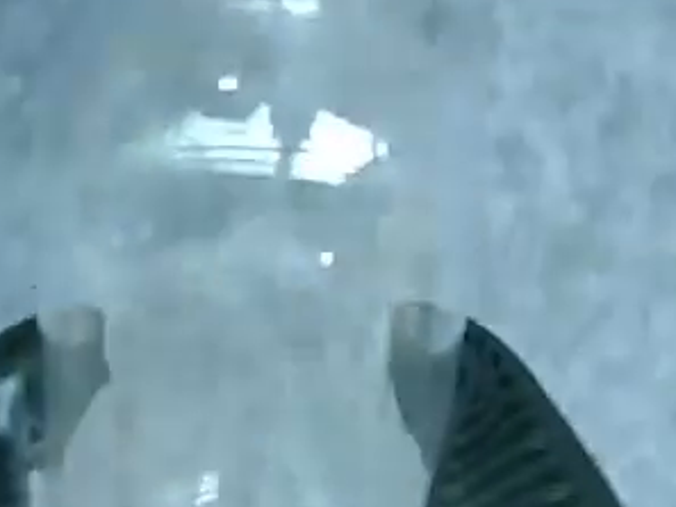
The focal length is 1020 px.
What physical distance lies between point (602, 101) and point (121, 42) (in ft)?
0.25

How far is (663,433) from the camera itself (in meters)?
0.19

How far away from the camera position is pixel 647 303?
180 mm

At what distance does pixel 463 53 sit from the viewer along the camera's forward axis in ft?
0.53

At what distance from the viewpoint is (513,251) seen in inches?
6.86

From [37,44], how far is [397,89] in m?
0.06

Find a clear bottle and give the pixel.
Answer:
(256,119)

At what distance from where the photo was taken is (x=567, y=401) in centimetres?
18.6

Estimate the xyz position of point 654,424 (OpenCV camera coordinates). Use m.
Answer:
(0.055, 0.030, 0.189)

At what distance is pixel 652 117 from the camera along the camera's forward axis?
168mm

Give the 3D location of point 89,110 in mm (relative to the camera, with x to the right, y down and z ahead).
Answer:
(-39, -23, 159)

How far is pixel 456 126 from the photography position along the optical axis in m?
0.17

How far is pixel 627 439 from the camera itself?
18.9 cm
